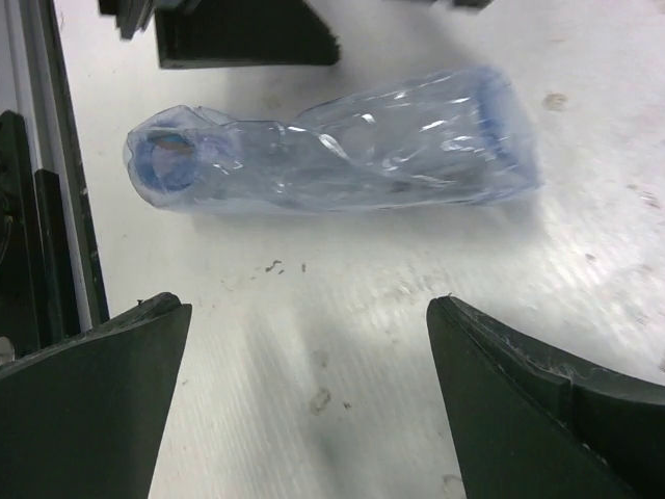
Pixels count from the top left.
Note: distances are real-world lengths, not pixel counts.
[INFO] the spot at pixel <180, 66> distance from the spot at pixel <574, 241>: 6.7 inches
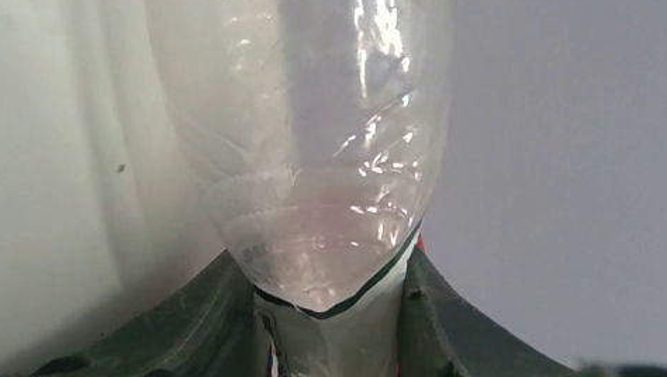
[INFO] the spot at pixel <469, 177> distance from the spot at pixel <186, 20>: 7.1 inches
